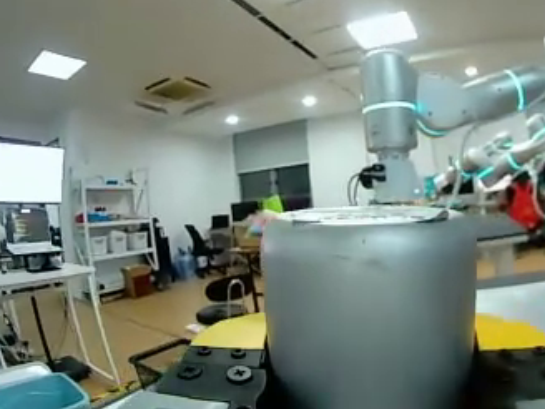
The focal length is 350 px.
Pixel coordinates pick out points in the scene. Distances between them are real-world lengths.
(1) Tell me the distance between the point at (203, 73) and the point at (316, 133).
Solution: ~2.19 m
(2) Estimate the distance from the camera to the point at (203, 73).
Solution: ~3.88 m
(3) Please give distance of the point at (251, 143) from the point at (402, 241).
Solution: ~6.01 m
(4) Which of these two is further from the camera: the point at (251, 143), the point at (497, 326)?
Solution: the point at (251, 143)
